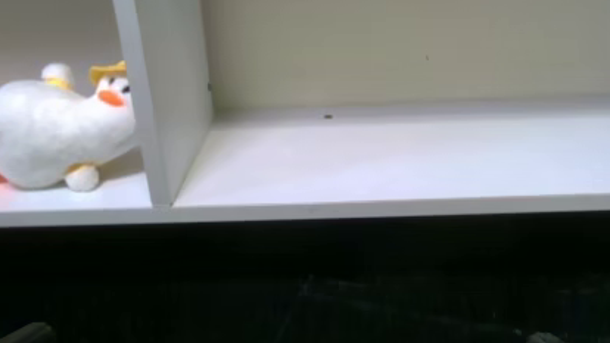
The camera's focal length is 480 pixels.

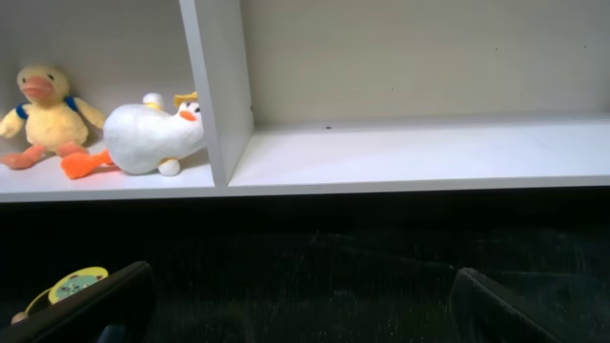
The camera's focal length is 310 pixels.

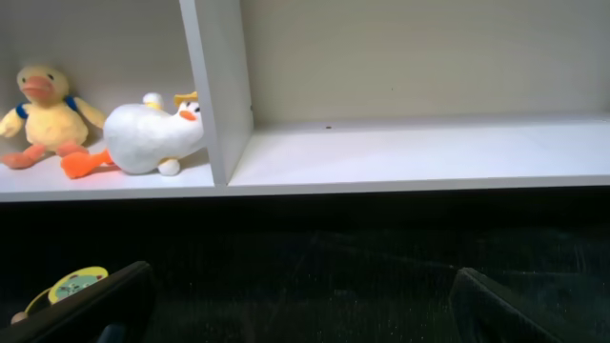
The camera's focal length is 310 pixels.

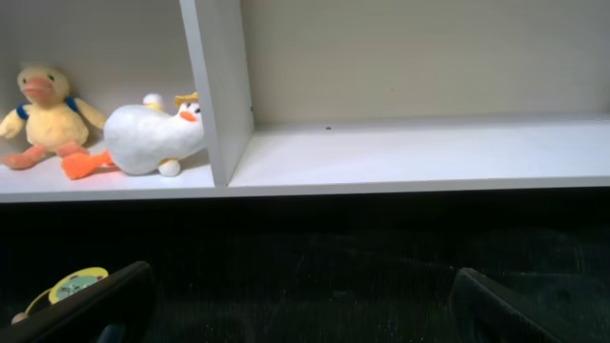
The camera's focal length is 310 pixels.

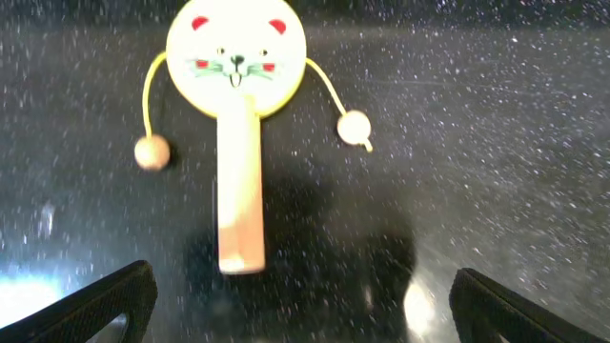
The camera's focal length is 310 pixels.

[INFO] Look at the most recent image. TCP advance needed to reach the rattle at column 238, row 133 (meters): 0.02
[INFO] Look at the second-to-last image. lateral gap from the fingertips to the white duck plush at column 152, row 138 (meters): left by 0.16
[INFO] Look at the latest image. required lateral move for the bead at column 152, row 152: left
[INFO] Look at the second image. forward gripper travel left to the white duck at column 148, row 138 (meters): 0.23
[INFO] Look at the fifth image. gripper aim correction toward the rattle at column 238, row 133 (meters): left by 0.02; up by 0.04
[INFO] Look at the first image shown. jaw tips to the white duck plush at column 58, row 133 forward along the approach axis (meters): 0.23
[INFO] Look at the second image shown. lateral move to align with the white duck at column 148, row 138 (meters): left by 0.17
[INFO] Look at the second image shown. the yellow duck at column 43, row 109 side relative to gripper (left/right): left
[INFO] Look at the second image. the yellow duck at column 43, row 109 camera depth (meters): 0.38
